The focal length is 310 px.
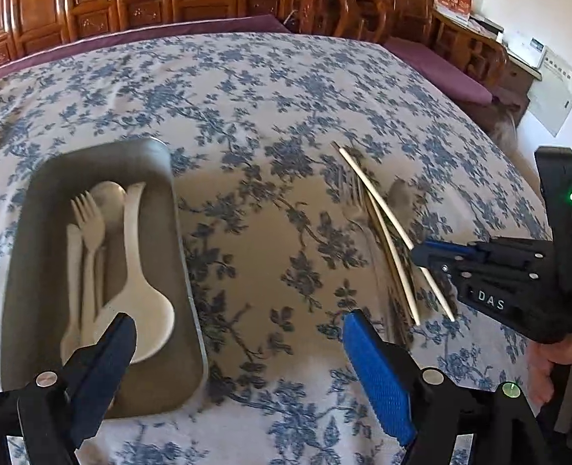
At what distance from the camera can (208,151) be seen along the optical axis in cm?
30.5

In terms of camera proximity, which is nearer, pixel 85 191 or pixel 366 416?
pixel 366 416

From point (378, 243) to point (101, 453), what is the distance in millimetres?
269

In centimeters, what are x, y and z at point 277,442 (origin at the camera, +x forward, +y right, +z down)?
(15.7, 0.0, 12.9)

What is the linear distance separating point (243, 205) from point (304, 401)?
16.8 cm

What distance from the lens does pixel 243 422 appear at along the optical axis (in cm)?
16.2

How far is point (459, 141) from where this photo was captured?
1.389 ft

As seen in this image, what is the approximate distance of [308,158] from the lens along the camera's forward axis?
0.32m

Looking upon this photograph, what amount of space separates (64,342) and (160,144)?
0.17m

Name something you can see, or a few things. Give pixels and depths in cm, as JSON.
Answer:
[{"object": "grey tray", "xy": [166, 214], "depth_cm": 24.4}, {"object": "cream ladle", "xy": [141, 309], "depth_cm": 17.4}, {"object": "purple undercloth", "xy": [436, 65], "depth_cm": 99.6}, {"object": "cream fork", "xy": [89, 227], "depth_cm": 21.1}]

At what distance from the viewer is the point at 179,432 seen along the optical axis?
0.15m

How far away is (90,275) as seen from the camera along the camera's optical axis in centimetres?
19.2

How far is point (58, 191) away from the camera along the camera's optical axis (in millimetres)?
208

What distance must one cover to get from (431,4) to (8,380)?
6.287 feet

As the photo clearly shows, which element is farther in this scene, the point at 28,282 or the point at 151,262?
the point at 151,262

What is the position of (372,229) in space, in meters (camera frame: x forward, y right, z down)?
(0.274, 0.079, -0.003)

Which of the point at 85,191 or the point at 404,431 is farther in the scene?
the point at 85,191

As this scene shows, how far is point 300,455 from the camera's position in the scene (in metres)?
0.15
